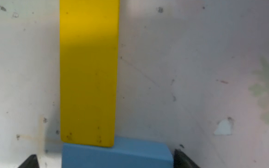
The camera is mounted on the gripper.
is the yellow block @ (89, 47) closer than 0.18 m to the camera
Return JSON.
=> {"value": true}
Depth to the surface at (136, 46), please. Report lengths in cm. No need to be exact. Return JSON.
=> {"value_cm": 9}
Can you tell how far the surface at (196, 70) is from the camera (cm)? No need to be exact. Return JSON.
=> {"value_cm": 10}
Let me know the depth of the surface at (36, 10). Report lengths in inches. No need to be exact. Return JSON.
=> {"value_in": 3}
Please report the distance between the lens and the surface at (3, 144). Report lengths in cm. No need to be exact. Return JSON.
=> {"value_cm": 9}
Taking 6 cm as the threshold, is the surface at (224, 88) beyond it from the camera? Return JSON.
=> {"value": true}
